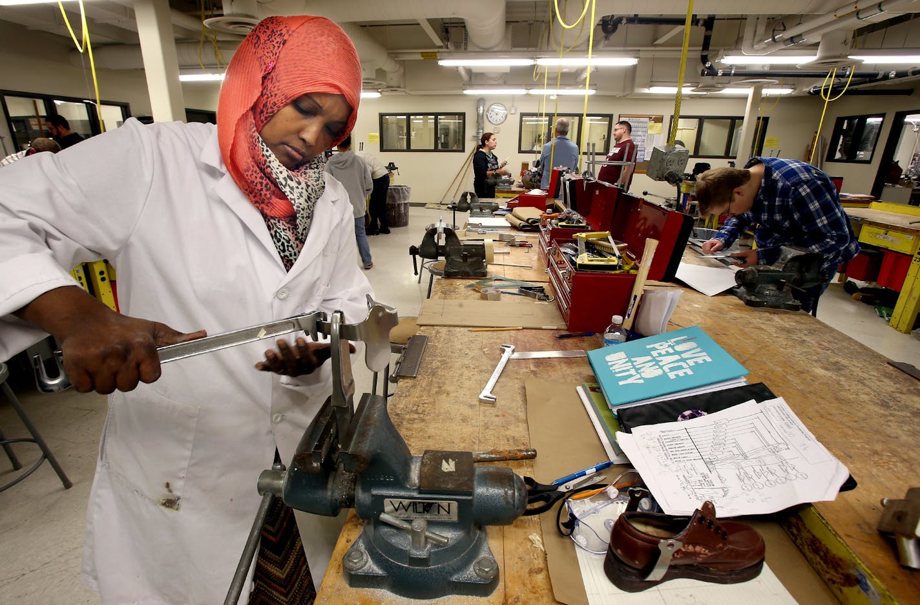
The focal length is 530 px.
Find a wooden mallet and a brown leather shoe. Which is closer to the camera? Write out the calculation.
Wooden mallet: pixel (639, 282), depth ~ 141.4 cm
Brown leather shoe: pixel (681, 549), depth ~ 80.0 cm
Compare the depths: 80.0 < 141.4
Closer to the camera: brown leather shoe
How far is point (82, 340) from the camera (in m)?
0.748
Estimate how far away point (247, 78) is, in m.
0.991
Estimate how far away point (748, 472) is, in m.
0.927
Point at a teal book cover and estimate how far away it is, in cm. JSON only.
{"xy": [663, 366], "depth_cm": 115.7}
